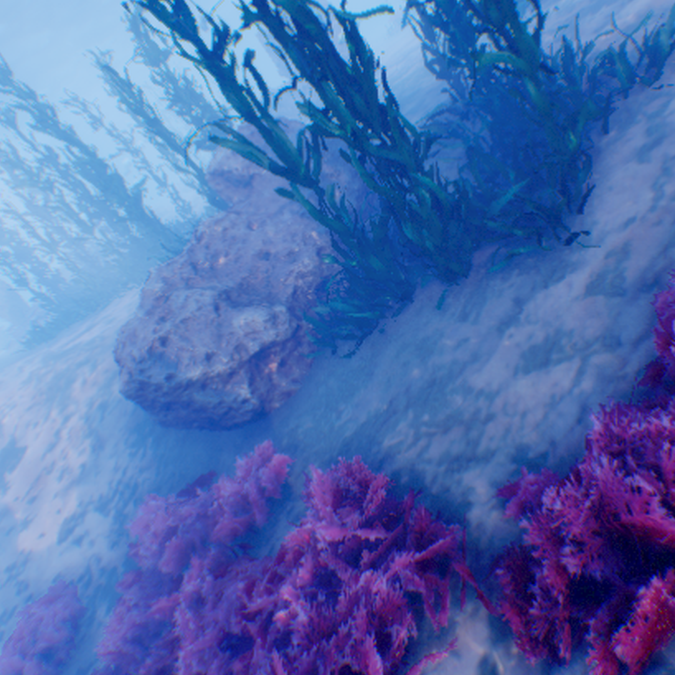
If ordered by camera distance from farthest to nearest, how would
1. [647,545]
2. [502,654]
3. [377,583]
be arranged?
[377,583] → [502,654] → [647,545]

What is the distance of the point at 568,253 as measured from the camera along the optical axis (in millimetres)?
5438

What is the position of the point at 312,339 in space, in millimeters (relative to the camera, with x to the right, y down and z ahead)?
(-347, -16, 8060)

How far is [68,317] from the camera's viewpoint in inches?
769

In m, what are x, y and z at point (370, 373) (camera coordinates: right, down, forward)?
(0.46, 0.45, 7.05)

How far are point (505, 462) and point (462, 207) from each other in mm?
3358

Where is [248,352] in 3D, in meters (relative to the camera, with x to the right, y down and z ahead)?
(-1.31, 0.18, 8.13)

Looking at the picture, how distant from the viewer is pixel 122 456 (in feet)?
33.6

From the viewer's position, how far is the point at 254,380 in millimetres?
8225

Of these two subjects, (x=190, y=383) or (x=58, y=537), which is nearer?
(x=190, y=383)

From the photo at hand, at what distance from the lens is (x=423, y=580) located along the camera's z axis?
13.0 feet

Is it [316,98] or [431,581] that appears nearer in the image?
[431,581]

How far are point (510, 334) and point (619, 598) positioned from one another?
3003 millimetres

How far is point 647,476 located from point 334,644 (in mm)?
2414

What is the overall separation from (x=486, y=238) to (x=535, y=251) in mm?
611

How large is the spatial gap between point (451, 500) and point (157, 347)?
5.46 m

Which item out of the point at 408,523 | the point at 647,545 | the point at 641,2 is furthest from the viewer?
the point at 641,2

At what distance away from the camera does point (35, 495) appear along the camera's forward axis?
10.9 metres

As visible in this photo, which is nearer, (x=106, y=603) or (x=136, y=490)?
(x=106, y=603)

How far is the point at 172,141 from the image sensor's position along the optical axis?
39.7 ft

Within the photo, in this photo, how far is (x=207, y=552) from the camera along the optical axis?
6269mm

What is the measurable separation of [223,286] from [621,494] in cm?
722

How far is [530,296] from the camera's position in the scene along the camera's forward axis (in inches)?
220
